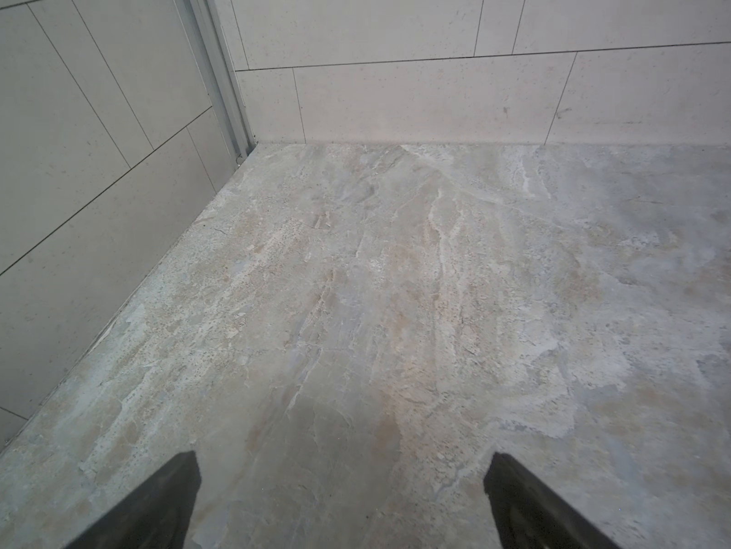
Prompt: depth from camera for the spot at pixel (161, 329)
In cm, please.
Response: 22.2 centimetres.

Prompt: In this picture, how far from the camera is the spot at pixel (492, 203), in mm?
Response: 286 millimetres.

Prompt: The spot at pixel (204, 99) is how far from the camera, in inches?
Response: 14.1 inches.

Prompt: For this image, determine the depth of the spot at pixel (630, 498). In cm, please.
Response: 14.1 centimetres.

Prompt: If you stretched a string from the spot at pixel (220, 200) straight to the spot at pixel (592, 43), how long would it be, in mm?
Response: 399 millimetres.

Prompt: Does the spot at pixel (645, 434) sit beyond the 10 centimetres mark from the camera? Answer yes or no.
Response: Yes.

